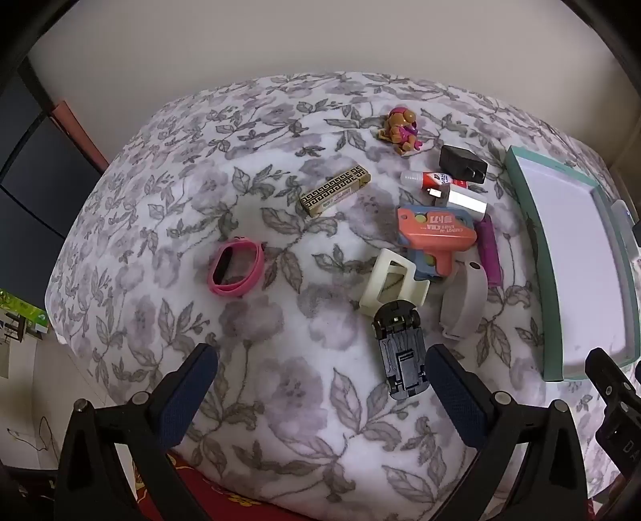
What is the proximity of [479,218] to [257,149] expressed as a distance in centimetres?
29.7

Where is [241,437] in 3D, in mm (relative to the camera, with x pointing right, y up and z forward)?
(-69, -142, 175)

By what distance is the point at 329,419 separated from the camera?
0.573 feet

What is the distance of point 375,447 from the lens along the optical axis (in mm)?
159

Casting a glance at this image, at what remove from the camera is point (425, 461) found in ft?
0.479

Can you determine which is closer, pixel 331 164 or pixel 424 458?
pixel 424 458

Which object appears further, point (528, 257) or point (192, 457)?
point (528, 257)

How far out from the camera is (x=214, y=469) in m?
0.163

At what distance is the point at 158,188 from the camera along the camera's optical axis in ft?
1.069

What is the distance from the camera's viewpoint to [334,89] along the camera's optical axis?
1.175ft

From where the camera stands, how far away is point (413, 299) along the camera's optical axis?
7.00 inches

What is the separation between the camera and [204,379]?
91 millimetres

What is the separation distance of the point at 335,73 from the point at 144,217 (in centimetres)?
46.2

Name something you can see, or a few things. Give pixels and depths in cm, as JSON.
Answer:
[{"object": "orange-and-blue toy gun", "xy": [437, 241], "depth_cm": 18.1}, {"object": "purple lighter", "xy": [491, 257], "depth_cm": 19.5}, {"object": "upturned black toy car", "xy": [401, 349], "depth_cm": 16.2}, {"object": "floral-covered tabletop", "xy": [305, 329], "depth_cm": 20.7}, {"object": "white cylinder", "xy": [467, 200], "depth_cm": 18.9}, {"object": "pale grey wristband", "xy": [467, 301], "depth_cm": 15.2}]

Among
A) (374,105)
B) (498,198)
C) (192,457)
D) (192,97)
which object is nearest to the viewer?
(192,457)

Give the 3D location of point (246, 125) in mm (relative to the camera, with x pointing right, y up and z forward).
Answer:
(-124, 252, 347)

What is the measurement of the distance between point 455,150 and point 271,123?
0.277 meters

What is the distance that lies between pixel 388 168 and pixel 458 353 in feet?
0.696
